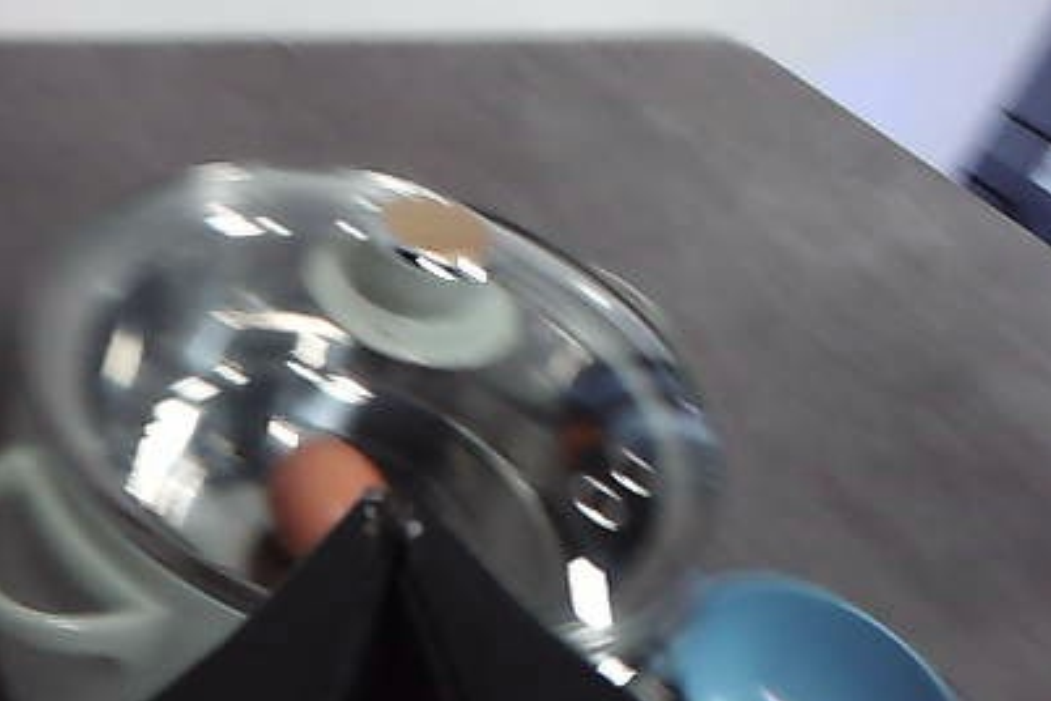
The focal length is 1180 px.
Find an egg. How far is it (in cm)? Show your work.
Pixel: (322, 477)
Edges: (274, 523), (357, 451)
Size in the image = sqrt((357 - 274)^2 + (523 - 451)^2) = 110 px
Real size ≈ 4.1 cm
Depth = focal length * real size / size in the image = 1180 * 4.1 / 110 = 44.0 cm
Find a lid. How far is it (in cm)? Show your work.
Pixel: (252, 312)
Edges: (26, 358), (709, 434)
Size in the image = sqrt((709 - 26)^2 + (434 - 358)^2) = 687 px
Real size ≈ 24.3 cm
Depth = focal length * real size / size in the image = 1180 * 24.3 / 687 = 41.7 cm
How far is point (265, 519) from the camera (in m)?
0.461
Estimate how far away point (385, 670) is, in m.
0.114
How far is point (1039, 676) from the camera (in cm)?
56.3
